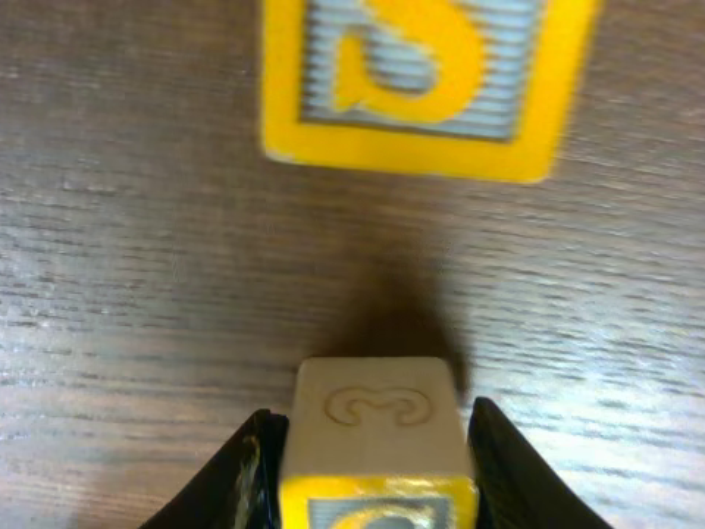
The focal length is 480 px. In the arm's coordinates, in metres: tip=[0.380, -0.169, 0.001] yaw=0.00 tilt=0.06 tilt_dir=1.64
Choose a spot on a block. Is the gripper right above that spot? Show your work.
Block: pixel (378, 469)
Going straight down, the gripper lands at: (356, 405)
Offset right in the image ≈ 0.004 m
Offset up in the image ≈ 0.013 m (measured in the arm's xy plane; from this camera angle, the point appears below the landing spot)
Image right, in the arm's axes = (cos(yaw), sin(yaw)) = (cos(0.00), sin(0.00)) = (1.000, 0.000)
Image up, in the arm's axes = (-sin(yaw), cos(yaw)) = (0.000, 1.000)
Move = offset right · image right + offset up · image up = 0.004 · (1.000, 0.000) + 0.013 · (0.000, 1.000) = (0.004, 0.013) m
Target = tip + move = (0.380, -0.169) + (0.004, 0.013) = (0.384, -0.156) m
Length of the move = √(0.004² + 0.013²) = 0.014 m
Lined up (within 0.02 m)? 0.014 < 0.02, so yes
